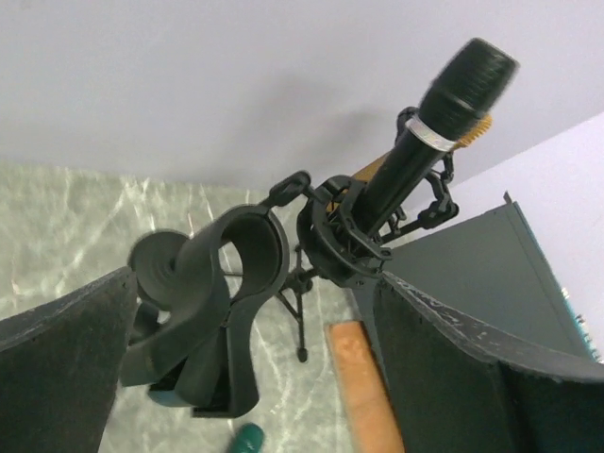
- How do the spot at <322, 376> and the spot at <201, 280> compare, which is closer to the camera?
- The spot at <201, 280>
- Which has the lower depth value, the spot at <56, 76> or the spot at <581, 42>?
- The spot at <56, 76>
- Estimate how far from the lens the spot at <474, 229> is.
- About 66.2 centimeters
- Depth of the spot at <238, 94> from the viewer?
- About 47.1 centimeters
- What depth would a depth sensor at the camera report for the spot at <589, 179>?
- About 80.1 centimeters
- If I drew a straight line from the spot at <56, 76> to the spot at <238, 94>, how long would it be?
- About 19.0 centimeters
